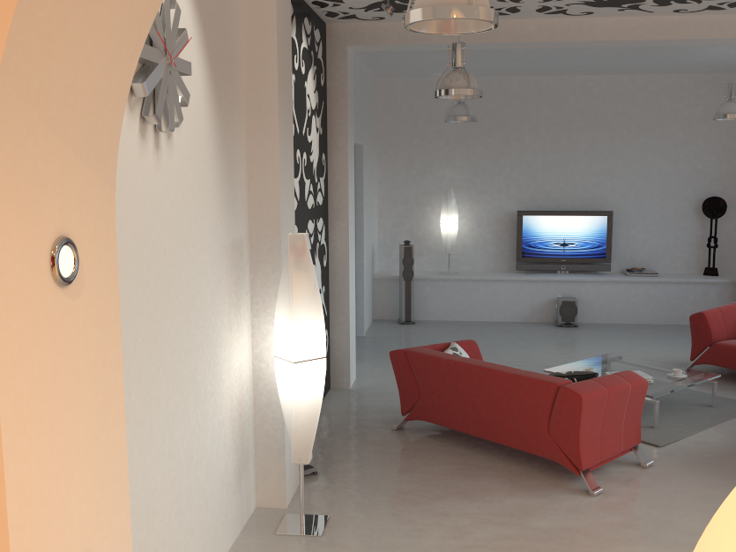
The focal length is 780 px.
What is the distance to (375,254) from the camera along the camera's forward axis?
453 inches

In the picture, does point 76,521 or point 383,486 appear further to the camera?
point 383,486

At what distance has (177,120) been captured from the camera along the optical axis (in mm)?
3602

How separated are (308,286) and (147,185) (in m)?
1.42

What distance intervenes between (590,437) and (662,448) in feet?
3.74

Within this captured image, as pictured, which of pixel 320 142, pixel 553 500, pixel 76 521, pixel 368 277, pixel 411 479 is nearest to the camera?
pixel 76 521

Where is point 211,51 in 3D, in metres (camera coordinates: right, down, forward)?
(-0.81, -1.16, 4.06)

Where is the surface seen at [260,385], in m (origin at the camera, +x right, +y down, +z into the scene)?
(-0.67, 0.69, 4.91)

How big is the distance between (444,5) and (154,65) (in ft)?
4.07

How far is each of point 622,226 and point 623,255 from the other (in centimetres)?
43

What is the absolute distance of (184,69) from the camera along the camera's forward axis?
3.51 m

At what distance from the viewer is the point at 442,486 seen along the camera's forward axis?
5324 millimetres

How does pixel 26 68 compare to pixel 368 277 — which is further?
pixel 368 277

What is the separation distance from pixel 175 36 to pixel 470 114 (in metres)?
5.93

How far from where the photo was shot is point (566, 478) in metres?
5.44

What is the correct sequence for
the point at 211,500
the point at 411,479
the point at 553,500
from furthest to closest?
1. the point at 411,479
2. the point at 553,500
3. the point at 211,500

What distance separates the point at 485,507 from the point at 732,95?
6.00 meters

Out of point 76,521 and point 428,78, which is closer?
point 76,521

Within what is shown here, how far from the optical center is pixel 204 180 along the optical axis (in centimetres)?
398

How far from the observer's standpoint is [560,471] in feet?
18.3

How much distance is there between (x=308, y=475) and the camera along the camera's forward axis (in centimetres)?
554

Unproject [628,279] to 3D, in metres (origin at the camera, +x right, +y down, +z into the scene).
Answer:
(3.65, 0.06, 10.84)

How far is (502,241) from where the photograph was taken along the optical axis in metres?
11.6
